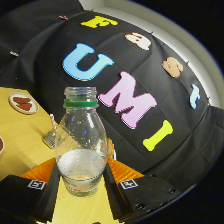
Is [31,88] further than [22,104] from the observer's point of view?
Yes

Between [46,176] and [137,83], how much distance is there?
28.99 inches

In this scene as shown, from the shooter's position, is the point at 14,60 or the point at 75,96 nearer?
the point at 75,96

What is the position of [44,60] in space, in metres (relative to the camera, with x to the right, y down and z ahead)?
(-0.514, -0.511, 0.611)

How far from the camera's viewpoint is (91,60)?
2.120ft

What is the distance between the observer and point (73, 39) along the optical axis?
0.622m

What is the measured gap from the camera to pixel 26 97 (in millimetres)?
547

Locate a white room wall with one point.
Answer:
[161,21]

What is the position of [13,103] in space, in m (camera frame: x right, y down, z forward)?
(-0.551, -0.070, 0.378)

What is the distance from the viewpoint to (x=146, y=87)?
70.1 centimetres

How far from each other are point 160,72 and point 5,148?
107.5 cm

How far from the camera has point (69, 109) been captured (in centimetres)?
8.7

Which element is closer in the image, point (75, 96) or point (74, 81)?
point (75, 96)

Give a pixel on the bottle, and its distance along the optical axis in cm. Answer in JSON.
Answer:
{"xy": [81, 140], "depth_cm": 8.7}

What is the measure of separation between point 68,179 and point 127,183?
0.224 feet

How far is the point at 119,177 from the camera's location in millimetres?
84

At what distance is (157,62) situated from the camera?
71.0 cm

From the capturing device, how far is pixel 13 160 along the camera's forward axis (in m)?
0.174

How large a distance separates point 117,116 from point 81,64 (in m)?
0.496
